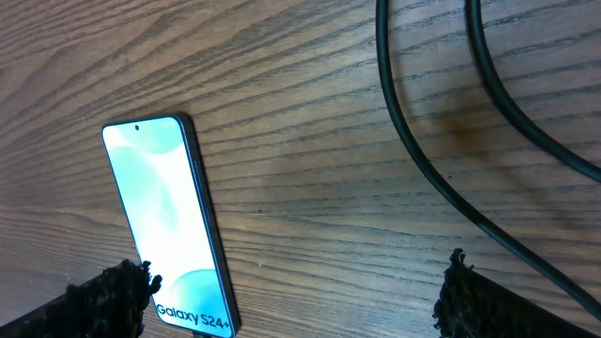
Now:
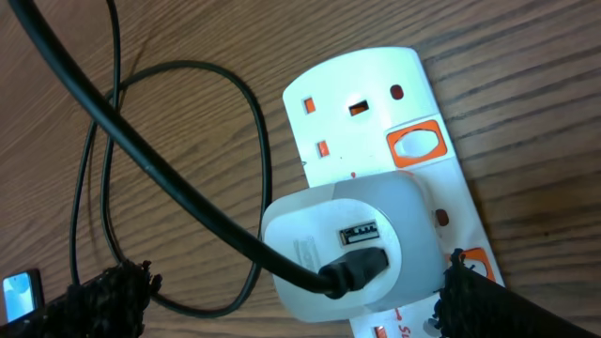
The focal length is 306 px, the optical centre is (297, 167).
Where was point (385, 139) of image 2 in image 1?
out of view
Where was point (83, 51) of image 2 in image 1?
out of view
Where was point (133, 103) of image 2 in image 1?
out of view
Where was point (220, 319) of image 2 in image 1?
out of view
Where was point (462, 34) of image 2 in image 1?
out of view
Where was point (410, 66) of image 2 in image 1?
out of view
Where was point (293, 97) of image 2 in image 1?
out of view
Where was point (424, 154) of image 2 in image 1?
out of view
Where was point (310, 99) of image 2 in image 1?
out of view
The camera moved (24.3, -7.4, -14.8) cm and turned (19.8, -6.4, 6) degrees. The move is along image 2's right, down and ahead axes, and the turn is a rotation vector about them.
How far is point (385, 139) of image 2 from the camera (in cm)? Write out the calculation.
Same point in image 1: out of view, so can't triangulate
Estimated depth ≈ 13.0 cm
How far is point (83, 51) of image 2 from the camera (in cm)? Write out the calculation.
Same point in image 1: out of view, so can't triangulate
Estimated depth ≈ 28.7 cm
